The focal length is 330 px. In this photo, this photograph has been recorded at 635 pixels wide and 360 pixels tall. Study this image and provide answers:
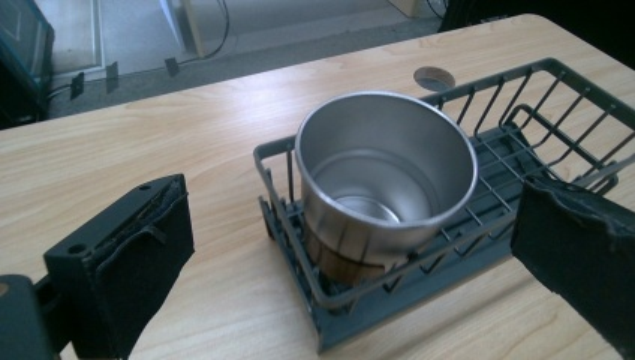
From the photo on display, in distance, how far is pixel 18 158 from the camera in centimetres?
29.8

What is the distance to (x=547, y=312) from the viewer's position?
0.744 feet

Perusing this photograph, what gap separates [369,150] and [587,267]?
0.427ft

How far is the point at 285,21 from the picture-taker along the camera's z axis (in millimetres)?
1609

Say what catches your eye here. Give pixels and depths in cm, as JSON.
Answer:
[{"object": "cup", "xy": [385, 180], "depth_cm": 19.5}]

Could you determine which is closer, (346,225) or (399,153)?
(346,225)

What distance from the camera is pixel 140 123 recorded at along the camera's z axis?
0.328m

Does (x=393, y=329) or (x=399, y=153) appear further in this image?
(x=393, y=329)

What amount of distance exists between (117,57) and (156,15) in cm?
36.7

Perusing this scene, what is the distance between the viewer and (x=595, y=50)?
42.9 centimetres

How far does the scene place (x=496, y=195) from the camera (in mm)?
250

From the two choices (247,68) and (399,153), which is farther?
(247,68)

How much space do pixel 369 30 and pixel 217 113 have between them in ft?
4.732

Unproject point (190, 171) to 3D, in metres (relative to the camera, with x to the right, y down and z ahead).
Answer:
(-0.115, -0.008, 0.294)

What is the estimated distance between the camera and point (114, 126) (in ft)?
1.066

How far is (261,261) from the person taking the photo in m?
0.245

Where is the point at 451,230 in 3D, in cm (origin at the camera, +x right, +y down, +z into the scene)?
(9.9, 3.7, 23.9)

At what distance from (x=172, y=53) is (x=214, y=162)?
1.406m
